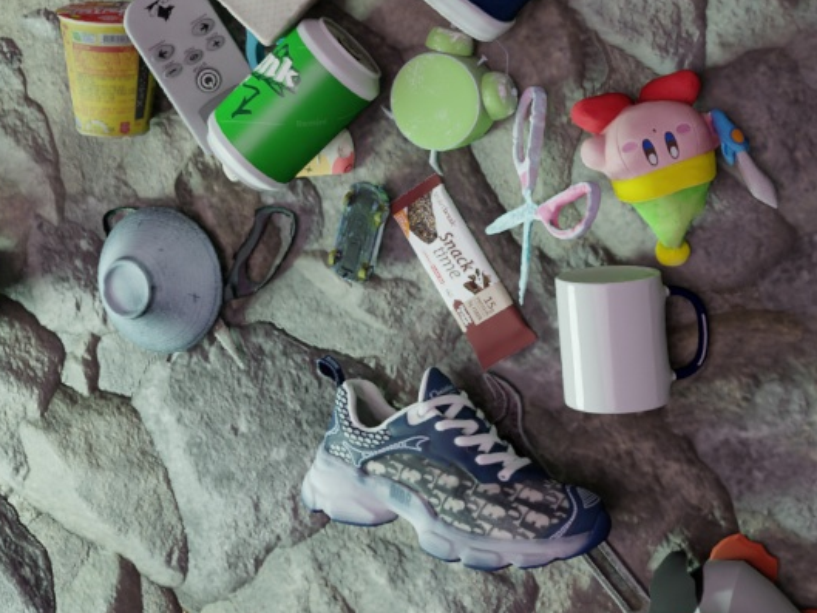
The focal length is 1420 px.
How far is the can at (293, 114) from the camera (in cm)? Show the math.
Opposite edges: (357, 42), (226, 174)
Physical size across the view ≈ 15.5 cm
Size in the image = √((357 - 226)² + (174 - 42)²) = 186 px
Distance = focal length × physical size / size in the image = 1420 × 15.5 / 186 = 118.3 cm
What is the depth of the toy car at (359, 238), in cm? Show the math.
Opposite edges: (374, 183), (348, 281)
Physical size across the view ≈ 8.6 cm
Size in the image = √((374 - 348)² + (281 - 183)²) = 101 px
Distance = focal length × physical size / size in the image = 1420 × 8.6 / 101 = 120.9 cm
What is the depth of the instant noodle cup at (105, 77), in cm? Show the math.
Opposite edges: (97, 1), (119, 137)
Physical size across the view ≈ 12.5 cm
Size in the image = √((119 - 97)² + (137 - 1)²) = 138 px
Distance = focal length × physical size / size in the image = 1420 × 12.5 / 138 = 128.6 cm
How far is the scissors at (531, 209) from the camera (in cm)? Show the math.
Opposite edges: (537, 86), (520, 304)
Physical size across the view ≈ 16.8 cm
Size in the image = √((537 - 520)² + (304 - 86)²) = 219 px
Distance = focal length × physical size / size in the image = 1420 × 16.8 / 219 = 108.9 cm
